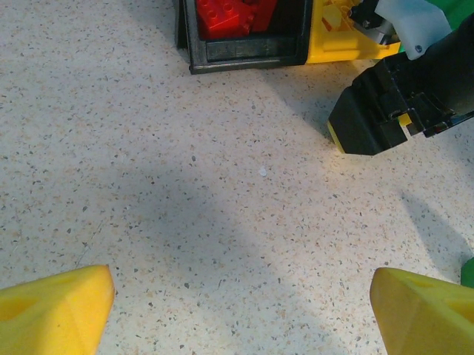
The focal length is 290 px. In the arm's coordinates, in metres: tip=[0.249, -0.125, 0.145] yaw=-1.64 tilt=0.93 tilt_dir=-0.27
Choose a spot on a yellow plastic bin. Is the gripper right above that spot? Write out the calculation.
Yellow plastic bin: at (335, 40)
Where the gripper would land: (195, 297)
Error right in the image ≈ 0.118 m
Error up in the image ≈ 0.243 m
Image right, in the arm's axes = (cos(yaw), sin(yaw)) = (cos(-1.64), sin(-1.64)) = (-0.069, -0.998)
Image up, in the arm's axes = (-sin(yaw), cos(yaw)) = (0.998, -0.069)
Move = error right · image right + error up · image up = 0.118 · (-0.069, -0.998) + 0.243 · (0.998, -0.069) = (0.234, -0.135) m
Target = tip + move = (0.249, -0.125) + (0.234, -0.135) = (0.483, -0.260) m
Length of the move = √(0.234² + (-0.135)²) = 0.270 m
Lined up (within 0.02 m)? 0.270 ≥ 0.02, so no
